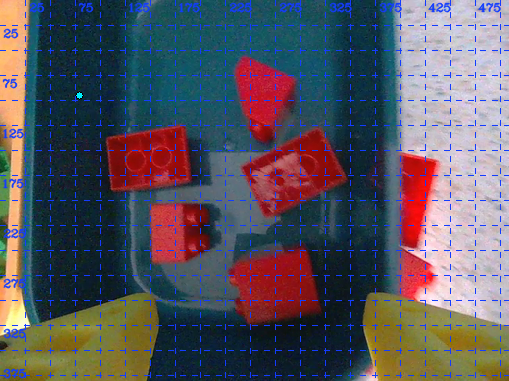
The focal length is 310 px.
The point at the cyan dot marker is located 154 millimetres from the end effector's fingertips.
